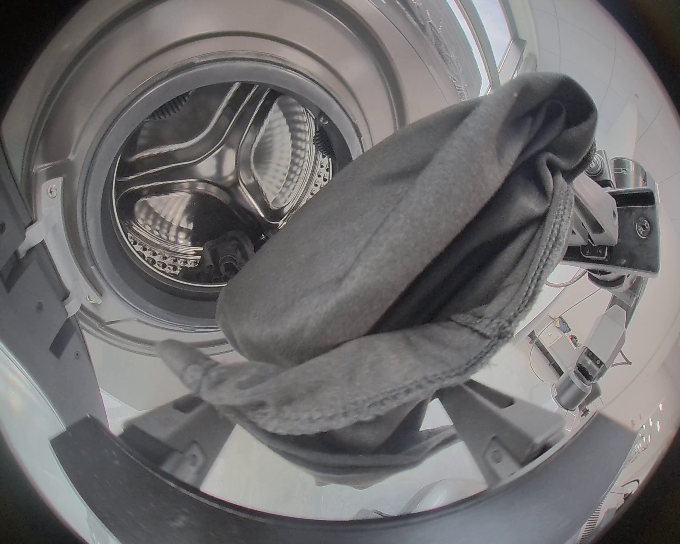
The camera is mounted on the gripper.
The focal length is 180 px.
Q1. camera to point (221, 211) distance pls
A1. It's roughly 393 millimetres from the lens.

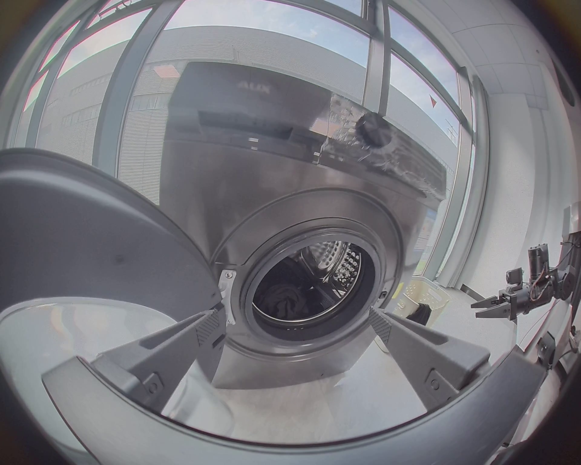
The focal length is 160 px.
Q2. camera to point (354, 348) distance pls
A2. It's roughly 421 millimetres from the lens.

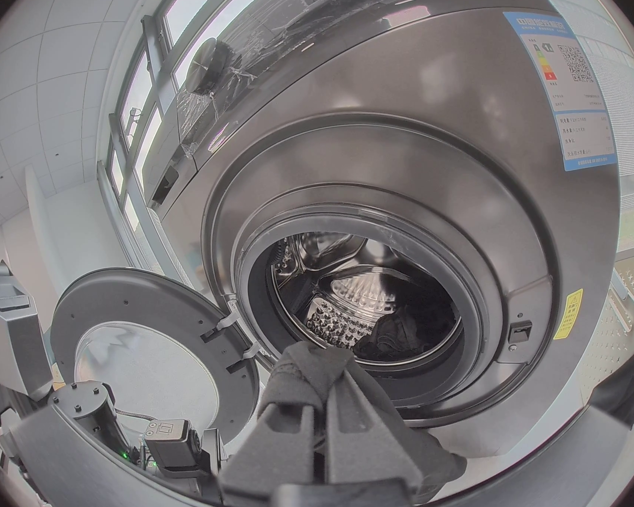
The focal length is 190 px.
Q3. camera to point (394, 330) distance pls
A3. It's roughly 359 millimetres from the lens.

